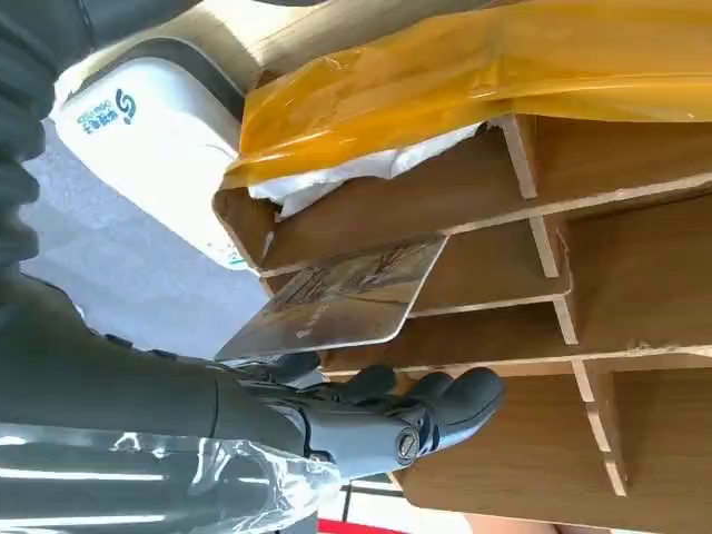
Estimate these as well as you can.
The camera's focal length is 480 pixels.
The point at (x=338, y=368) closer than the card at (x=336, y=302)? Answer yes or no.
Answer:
no
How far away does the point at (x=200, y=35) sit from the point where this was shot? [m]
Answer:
0.186
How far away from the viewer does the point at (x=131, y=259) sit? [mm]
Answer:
2090
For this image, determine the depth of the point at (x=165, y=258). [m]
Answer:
2.027
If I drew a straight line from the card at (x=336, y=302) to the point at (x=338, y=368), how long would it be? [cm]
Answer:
7.5
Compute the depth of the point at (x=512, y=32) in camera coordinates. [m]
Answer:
0.118
